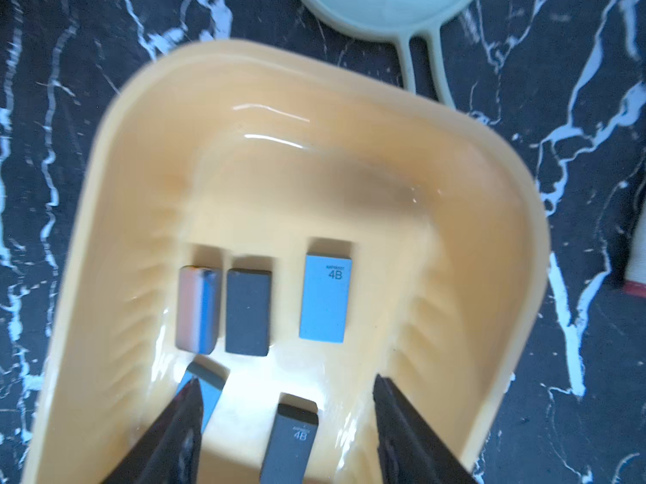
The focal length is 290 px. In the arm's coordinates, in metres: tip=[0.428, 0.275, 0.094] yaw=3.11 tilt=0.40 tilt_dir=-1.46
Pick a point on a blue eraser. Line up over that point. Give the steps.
Blue eraser: at (326, 271)
Going straight down, the gripper lands at: (299, 318)
Offset right in the picture: about 0.015 m
Offset up in the picture: about 0.024 m
Picture right, in the arm's axes = (cos(yaw), sin(yaw)) = (cos(3.11), sin(3.11)) = (-1.000, 0.032)
Picture up, in the arm's axes = (-sin(yaw), cos(yaw)) = (-0.032, -1.000)
Move = offset right * picture right + offset up * picture up = 0.015 * (-1.000, 0.032) + 0.024 * (-0.032, -1.000) = (-0.016, -0.024) m
Goal = tip + move = (0.428, 0.275) + (-0.016, -0.024) = (0.412, 0.251) m
Distance to move = sqrt((-0.016)^2 + (-0.024)^2) = 0.029 m
Lined up to begin with (within 0.02 m)? 0.029 >= 0.02, so no
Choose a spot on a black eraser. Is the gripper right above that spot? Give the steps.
Black eraser: at (249, 283)
Going straight down, the gripper lands at: (299, 318)
Offset right in the picture: about -0.028 m
Offset up in the picture: about 0.017 m
Picture right, in the arm's axes = (cos(yaw), sin(yaw)) = (cos(3.11), sin(3.11)) = (-1.000, 0.032)
Picture up, in the arm's axes = (-sin(yaw), cos(yaw)) = (-0.032, -1.000)
Move = offset right * picture right + offset up * picture up = -0.028 * (-1.000, 0.032) + 0.017 * (-0.032, -1.000) = (0.027, -0.018) m
Goal = tip + move = (0.428, 0.275) + (0.027, -0.018) = (0.455, 0.257) m
Distance to move = sqrt(0.027^2 + (-0.018)^2) = 0.032 m
Lined up (within 0.02 m)? 0.032 >= 0.02, so no
